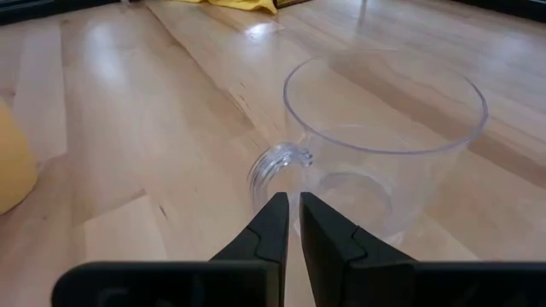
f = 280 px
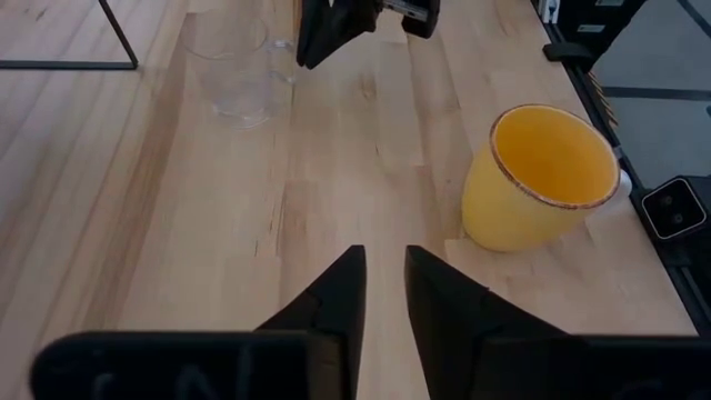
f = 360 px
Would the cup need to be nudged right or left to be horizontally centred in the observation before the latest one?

Left

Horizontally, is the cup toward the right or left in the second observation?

Right

